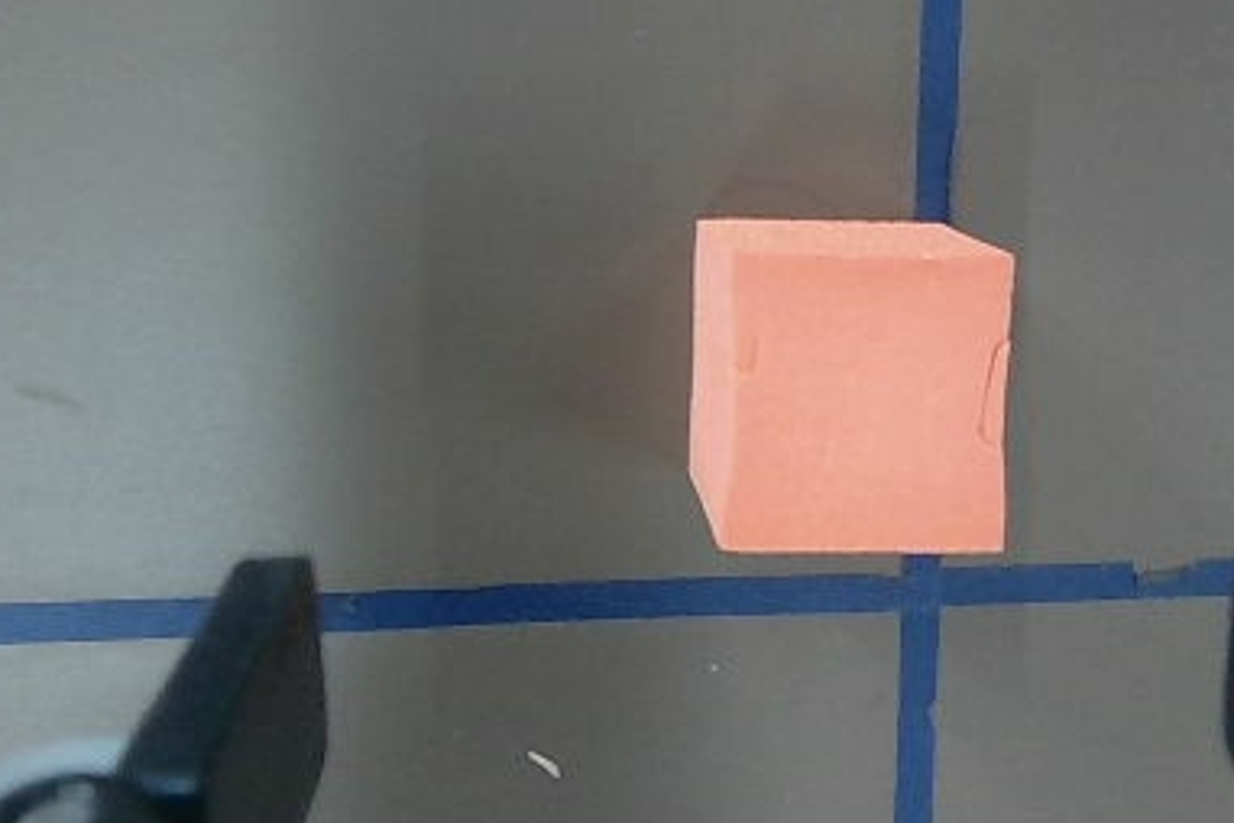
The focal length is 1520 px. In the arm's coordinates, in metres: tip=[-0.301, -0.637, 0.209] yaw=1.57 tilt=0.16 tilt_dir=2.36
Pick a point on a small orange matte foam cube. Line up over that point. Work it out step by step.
Small orange matte foam cube: pixel (846, 338)
Where the gripper would land: (634, 310)
Offset right in the picture ≈ 0.039 m
Offset up in the picture ≈ 0.001 m
Picture right, in the arm's axes = (cos(yaw), sin(yaw)) = (cos(1.57), sin(1.57)) = (0.001, 1.000)
Picture up, in the arm's axes = (-sin(yaw), cos(yaw)) = (-1.000, 0.001)
Move = offset right × picture right + offset up × picture up = 0.039 × (0.001, 1.000) + 0.001 × (-1.000, 0.001) = (-0.001, 0.039) m
Goal = tip + move = (-0.301, -0.637) + (-0.001, 0.039) = (-0.302, -0.598) m
Distance to move = √((-0.001)² + 0.039²) = 0.039 m
Lined up before moving (within 0.02 m)? 0.039 ≥ 0.02, so no
